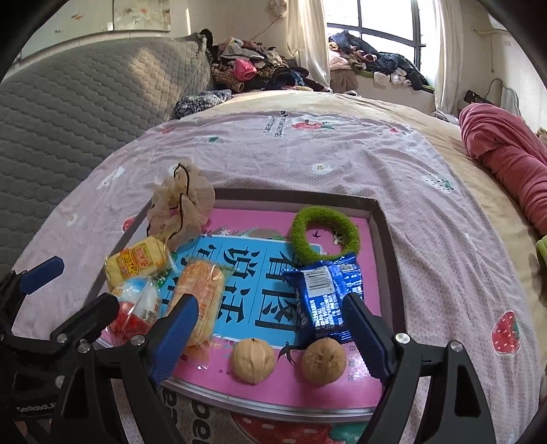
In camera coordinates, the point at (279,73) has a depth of 1258 mm.
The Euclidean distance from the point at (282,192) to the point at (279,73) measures 1585 mm.
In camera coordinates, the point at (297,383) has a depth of 132 mm.
